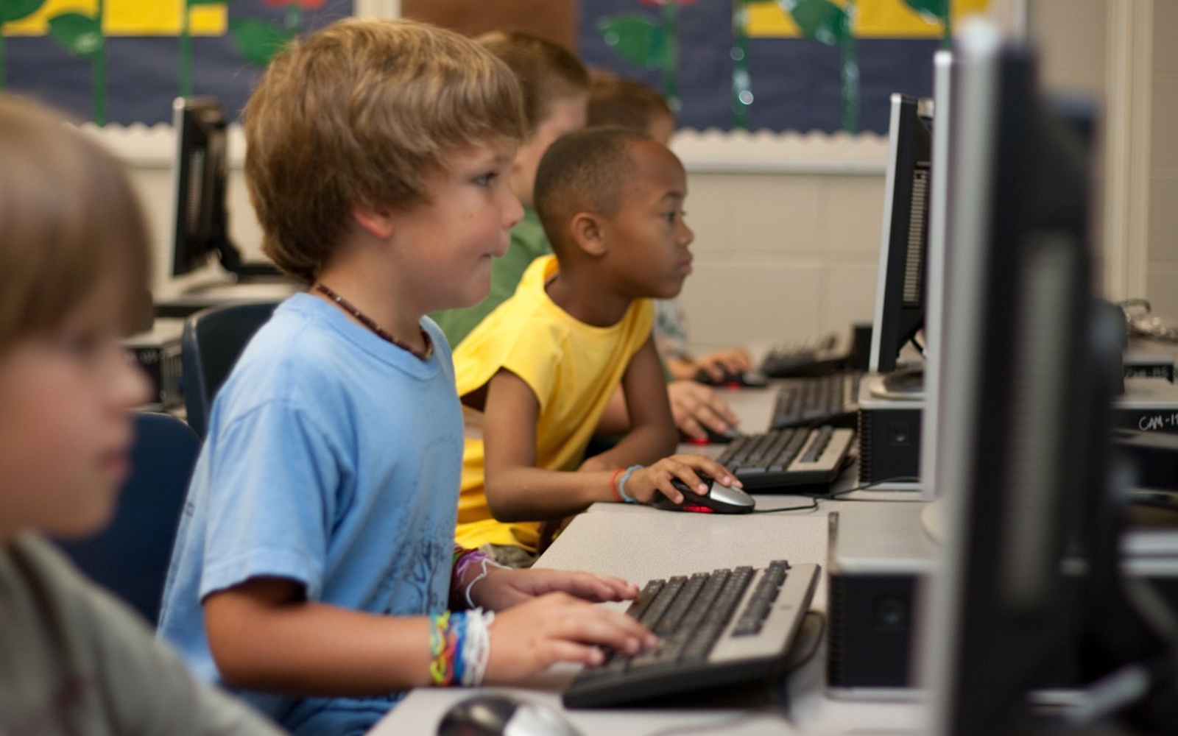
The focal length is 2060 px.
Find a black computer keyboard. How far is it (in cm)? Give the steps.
Location: (704, 634)
Endpoints: (565, 700), (816, 580)
Size in the image = sqrt((816 - 565)^2 + (700 - 580)^2) = 278 px
True size ≈ 20.4 cm
Distance from the camera = focal length * true size / size in the image = 2060 * 20.4 / 278 = 151.2 cm
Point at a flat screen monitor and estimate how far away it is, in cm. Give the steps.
Location: (938, 262)
Endpoints: (928, 494), (945, 50)
Size in the image = sqrt((945 - 928)^2 + (494 - 50)^2) = 444 px
True size ≈ 35.3 cm
Distance from the camera = focal length * true size / size in the image = 2060 * 35.3 / 444 = 163.8 cm
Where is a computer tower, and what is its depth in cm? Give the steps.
Location: (875, 598)
Endpoints: (866, 698), (883, 502)
Size in the image = sqrt((883 - 866)^2 + (698 - 502)^2) = 197 px
True size ≈ 14.0 cm
Distance from the camera = focal length * true size / size in the image = 2060 * 14.0 / 197 = 146.4 cm
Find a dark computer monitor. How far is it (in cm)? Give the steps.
Location: (903, 232)
Endpoints: (891, 371), (914, 98)
Size in the image = sqrt((914 - 891)^2 + (371 - 98)^2) = 274 px
True size ≈ 27.5 cm
Distance from the camera = focal length * true size / size in the image = 2060 * 27.5 / 274 = 206.8 cm
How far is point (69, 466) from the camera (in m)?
1.227
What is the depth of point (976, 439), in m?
1.170
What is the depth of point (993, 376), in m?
1.170
